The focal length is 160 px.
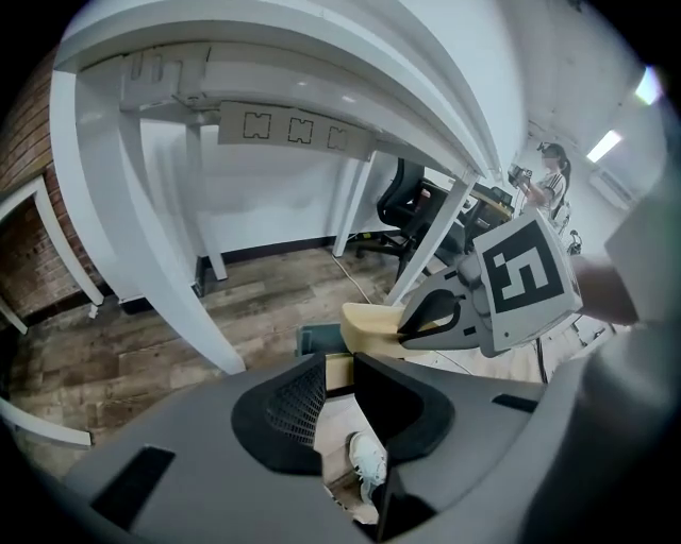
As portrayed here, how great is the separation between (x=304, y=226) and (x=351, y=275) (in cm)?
43.2

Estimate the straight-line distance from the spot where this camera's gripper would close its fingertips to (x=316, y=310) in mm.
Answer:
684

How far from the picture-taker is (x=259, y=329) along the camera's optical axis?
0.62 meters

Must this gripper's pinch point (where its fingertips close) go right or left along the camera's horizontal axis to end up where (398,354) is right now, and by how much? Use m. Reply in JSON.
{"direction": "right", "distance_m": 0.078}

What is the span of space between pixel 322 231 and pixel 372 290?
1.727ft

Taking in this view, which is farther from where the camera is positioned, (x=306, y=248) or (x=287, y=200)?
(x=306, y=248)

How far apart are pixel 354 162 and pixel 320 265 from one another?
26.83 inches

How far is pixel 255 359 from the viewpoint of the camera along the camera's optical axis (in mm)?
529

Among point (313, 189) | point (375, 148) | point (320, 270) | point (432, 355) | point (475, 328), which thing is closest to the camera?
point (475, 328)

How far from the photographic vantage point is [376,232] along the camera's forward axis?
56.37 inches

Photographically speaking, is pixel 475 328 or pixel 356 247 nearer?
pixel 475 328

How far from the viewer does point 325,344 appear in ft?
1.56

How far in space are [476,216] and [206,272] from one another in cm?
226.6

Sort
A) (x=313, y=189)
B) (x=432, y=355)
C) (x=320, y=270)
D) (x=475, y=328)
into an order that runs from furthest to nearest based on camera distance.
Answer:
(x=320, y=270)
(x=313, y=189)
(x=432, y=355)
(x=475, y=328)

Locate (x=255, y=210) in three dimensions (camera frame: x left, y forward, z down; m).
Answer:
(0.432, 0.743, -0.318)

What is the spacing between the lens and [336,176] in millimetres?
874

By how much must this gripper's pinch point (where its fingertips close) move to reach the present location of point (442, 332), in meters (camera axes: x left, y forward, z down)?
(-0.105, 0.045, 0.013)

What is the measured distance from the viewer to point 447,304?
0.18m

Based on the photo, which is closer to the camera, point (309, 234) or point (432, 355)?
point (432, 355)

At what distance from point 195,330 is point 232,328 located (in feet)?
1.40

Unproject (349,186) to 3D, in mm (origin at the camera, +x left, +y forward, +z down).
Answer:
(-62, 968, -560)

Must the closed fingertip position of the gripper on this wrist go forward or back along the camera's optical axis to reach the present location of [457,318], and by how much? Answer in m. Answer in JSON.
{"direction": "forward", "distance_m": 0.038}

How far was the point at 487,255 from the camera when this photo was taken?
10.6 cm

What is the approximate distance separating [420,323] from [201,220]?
2.675 feet

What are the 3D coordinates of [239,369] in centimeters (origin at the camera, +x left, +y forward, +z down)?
(33.7, 44.3, 32.7)

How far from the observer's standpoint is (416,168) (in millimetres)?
874

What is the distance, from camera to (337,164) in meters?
0.82
